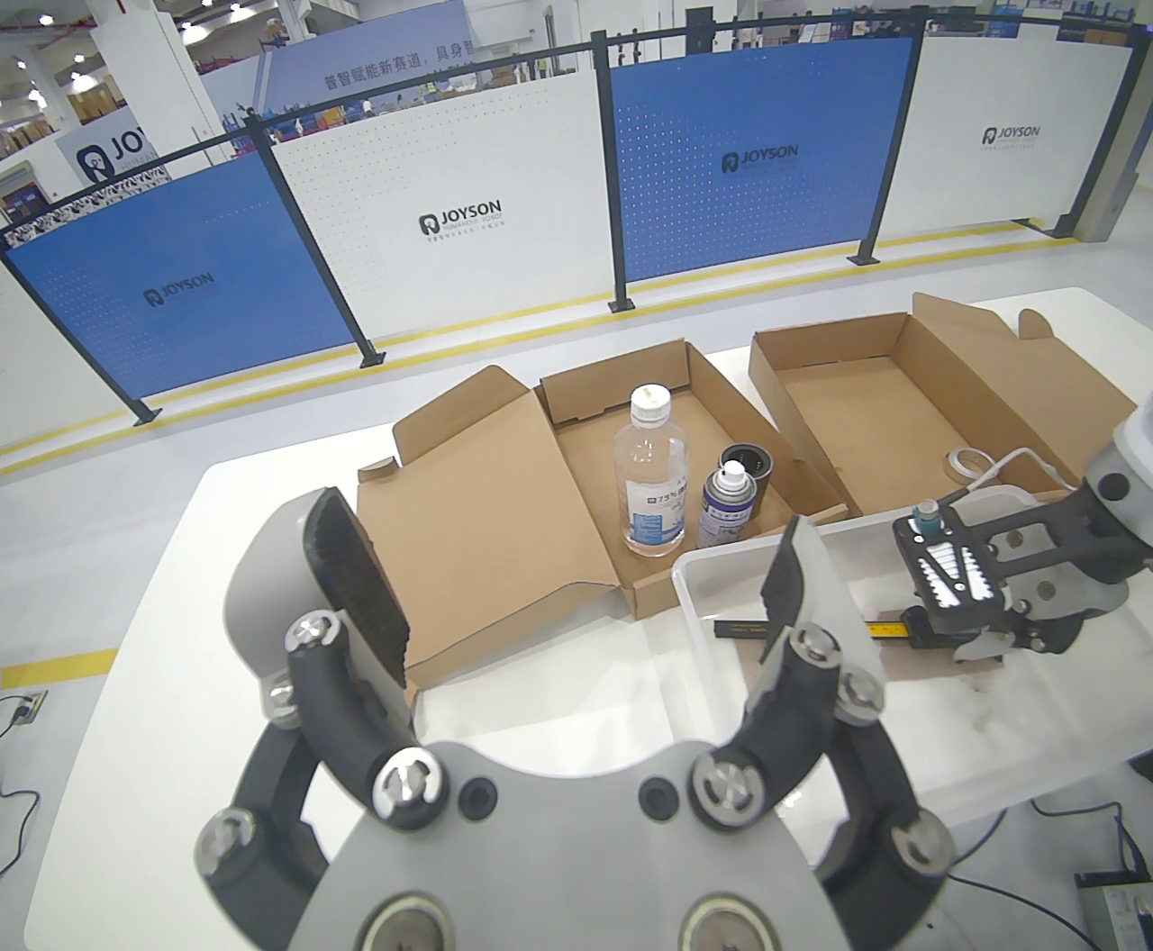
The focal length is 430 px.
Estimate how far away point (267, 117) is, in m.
1.699
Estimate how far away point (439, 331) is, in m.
2.498
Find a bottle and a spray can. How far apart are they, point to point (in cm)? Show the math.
Bottle: pixel (650, 454), depth ≈ 35.1 cm
Spray can: pixel (730, 490), depth ≈ 36.3 cm
Offset across the image ≈ 7.6 cm
Depth offset = 36.3 - 35.1 = 1.2 cm
Straight-line distance = √(offset across the image² + depth offset²) = √(7.6² + 1.2²) = 7.7 cm
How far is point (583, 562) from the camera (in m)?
0.385
